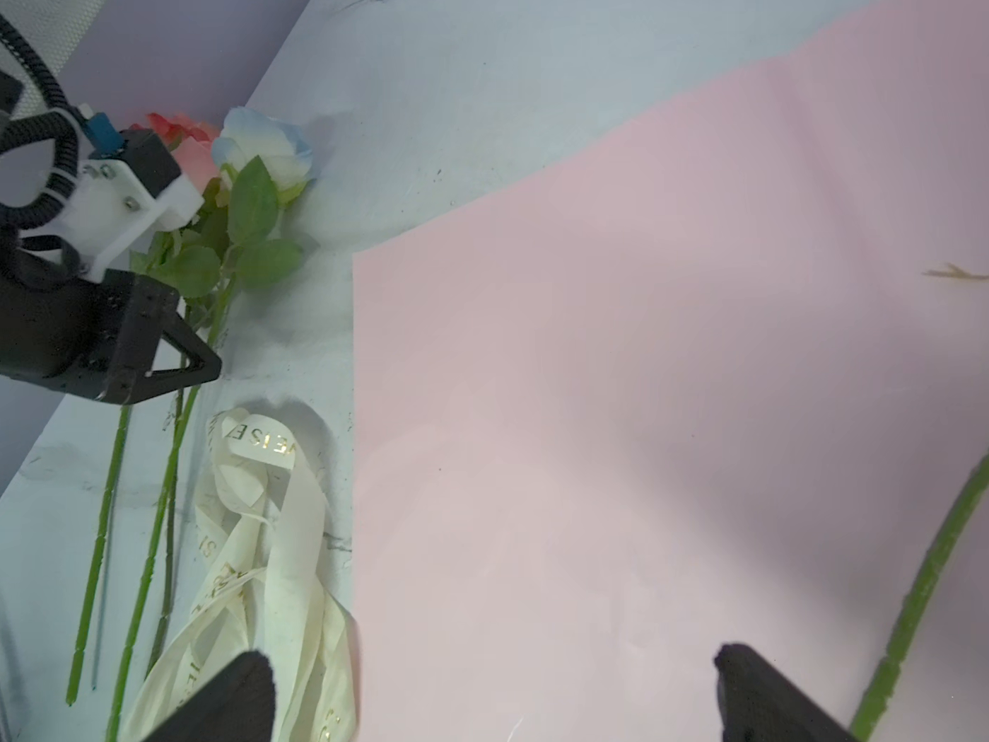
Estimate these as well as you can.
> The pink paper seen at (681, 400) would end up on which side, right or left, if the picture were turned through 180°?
left
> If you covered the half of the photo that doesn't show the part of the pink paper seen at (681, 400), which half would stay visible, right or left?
right
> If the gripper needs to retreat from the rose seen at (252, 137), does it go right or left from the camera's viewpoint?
right
